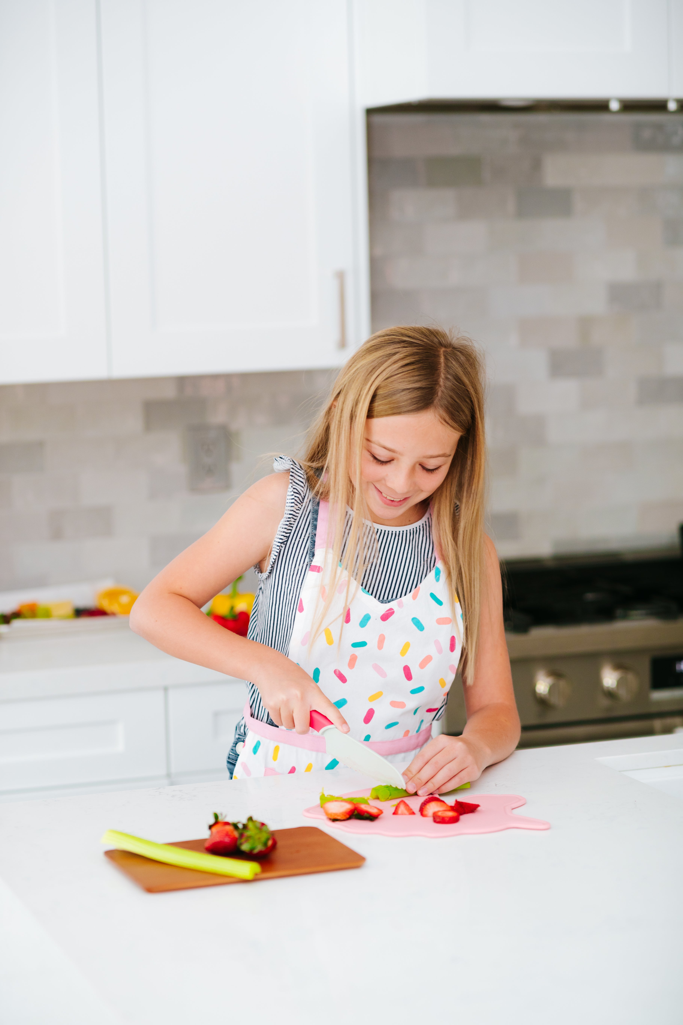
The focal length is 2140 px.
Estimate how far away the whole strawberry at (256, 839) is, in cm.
223.5
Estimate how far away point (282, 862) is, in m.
2.24
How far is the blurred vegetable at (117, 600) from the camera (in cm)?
341.0
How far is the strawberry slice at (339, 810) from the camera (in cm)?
251.2
